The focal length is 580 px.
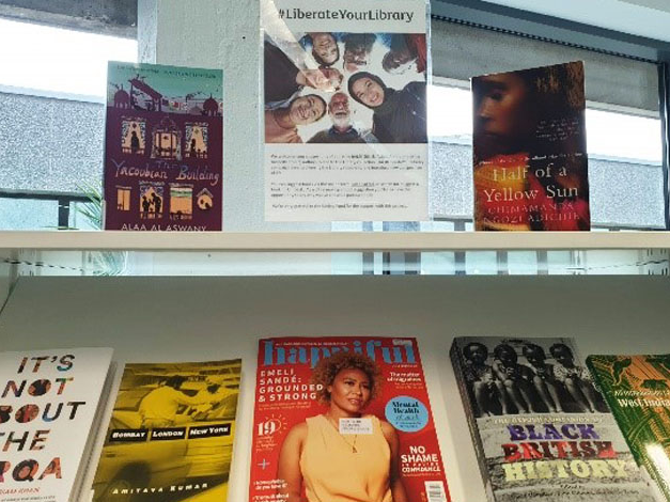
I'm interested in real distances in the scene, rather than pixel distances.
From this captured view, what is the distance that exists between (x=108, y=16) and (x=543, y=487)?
207 centimetres

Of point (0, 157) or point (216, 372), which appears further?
point (0, 157)

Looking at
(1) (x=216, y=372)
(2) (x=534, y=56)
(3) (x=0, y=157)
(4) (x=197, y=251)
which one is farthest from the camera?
(2) (x=534, y=56)

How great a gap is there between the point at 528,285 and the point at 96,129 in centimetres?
162

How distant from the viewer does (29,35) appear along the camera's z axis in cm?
203

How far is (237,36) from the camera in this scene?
6.65ft

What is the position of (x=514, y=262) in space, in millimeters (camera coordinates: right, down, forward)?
(363, 23, 1163)

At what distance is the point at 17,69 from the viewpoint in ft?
6.57

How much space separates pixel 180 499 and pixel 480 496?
43 cm

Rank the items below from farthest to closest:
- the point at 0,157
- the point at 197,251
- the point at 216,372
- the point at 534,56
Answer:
the point at 534,56, the point at 0,157, the point at 216,372, the point at 197,251

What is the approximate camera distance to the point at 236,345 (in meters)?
1.02

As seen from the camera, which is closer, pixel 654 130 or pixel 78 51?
pixel 78 51

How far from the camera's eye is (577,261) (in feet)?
3.66

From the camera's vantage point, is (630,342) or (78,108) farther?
(78,108)

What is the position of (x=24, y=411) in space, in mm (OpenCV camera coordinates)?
(-461, 238, 865)

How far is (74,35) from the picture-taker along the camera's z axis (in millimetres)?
2081

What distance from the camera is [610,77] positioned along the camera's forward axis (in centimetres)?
279

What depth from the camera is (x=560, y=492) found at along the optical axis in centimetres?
81

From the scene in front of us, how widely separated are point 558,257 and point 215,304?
647mm

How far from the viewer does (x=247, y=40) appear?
203cm

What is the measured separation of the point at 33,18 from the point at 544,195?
1909 mm

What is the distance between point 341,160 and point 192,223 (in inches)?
10.1

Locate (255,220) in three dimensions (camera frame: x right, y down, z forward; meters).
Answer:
(-0.27, -0.10, 1.95)
